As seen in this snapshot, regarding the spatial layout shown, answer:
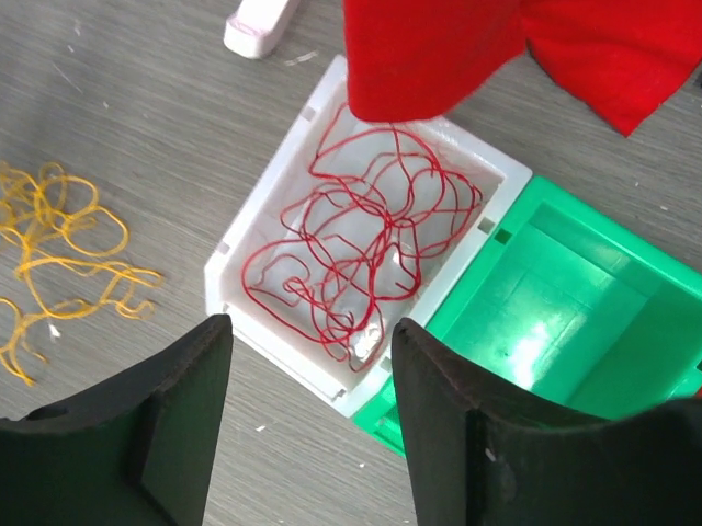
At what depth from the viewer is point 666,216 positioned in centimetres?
30.7

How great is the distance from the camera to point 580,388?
310 millimetres

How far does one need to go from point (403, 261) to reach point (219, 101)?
178mm

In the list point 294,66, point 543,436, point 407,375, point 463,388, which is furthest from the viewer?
point 294,66

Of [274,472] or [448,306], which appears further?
[274,472]

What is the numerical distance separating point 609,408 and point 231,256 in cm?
22.7

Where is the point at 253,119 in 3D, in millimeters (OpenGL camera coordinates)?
(-71, 104, -342)

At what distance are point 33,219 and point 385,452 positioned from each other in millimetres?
334

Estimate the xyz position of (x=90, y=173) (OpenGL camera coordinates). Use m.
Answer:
(-0.207, 0.071, -0.363)

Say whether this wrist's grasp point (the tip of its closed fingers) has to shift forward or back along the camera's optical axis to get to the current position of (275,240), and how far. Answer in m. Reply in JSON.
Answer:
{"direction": "forward", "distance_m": 0.164}

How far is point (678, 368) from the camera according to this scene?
0.790 ft

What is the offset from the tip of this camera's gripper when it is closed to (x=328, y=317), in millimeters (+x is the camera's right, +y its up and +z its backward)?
(-3, -18, -182)

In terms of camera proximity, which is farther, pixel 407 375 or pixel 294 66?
pixel 294 66

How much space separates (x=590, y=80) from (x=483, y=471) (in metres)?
0.299

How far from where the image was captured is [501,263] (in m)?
0.318

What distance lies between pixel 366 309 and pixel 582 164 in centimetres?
16.7

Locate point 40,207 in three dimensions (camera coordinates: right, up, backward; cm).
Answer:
(-25.5, 4.5, -36.9)

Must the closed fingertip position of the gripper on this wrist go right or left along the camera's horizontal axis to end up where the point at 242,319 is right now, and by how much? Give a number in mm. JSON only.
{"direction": "left", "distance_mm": 57}

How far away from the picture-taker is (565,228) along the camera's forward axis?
0.882 feet

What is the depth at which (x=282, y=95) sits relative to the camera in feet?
1.110

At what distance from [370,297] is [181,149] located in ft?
0.591

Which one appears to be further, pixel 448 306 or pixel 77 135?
pixel 77 135

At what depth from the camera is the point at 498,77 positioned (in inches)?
12.48

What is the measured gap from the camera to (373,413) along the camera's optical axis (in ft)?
0.922

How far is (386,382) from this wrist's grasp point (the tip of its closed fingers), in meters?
0.122

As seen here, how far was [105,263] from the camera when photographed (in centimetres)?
36.3

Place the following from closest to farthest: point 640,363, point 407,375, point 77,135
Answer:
1. point 407,375
2. point 640,363
3. point 77,135
